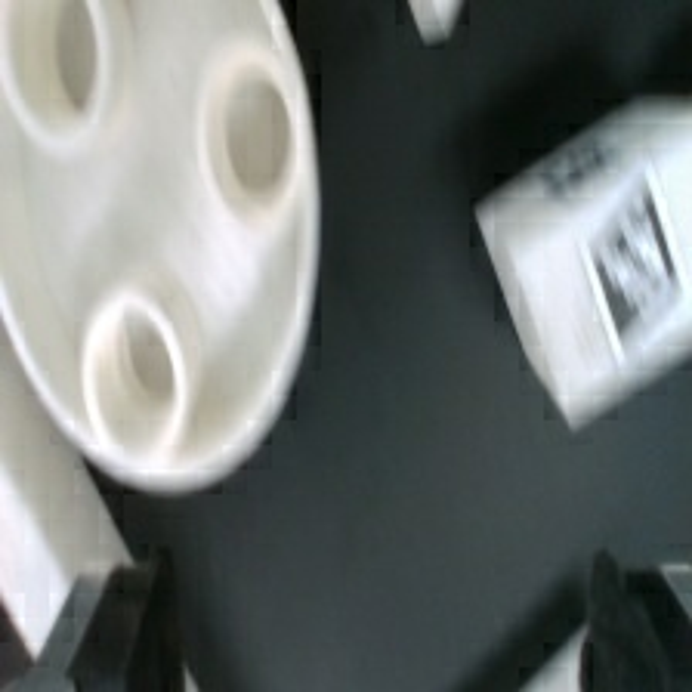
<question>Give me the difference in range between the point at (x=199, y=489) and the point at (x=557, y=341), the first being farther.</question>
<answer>Something like 4.2 cm.</answer>
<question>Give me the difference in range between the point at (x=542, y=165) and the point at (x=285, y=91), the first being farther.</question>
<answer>Something like 2.8 cm.</answer>
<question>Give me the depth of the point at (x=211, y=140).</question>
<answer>About 15.5 cm from the camera.</answer>
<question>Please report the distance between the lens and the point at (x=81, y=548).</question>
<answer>17.6 cm or so.</answer>
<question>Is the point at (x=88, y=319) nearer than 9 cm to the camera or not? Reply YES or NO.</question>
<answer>NO</answer>
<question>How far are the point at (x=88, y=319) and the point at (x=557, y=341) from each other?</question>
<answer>About 15.8 cm, straight-line.</answer>
